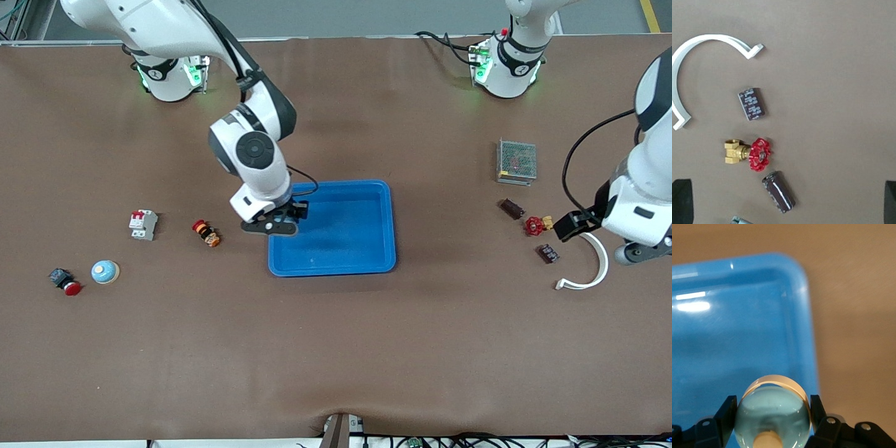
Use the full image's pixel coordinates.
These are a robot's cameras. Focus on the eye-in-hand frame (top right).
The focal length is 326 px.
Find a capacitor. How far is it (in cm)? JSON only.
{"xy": [779, 191], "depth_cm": 52.3}
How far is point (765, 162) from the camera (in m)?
0.520
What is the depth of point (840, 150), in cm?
52.7
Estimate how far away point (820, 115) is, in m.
0.525
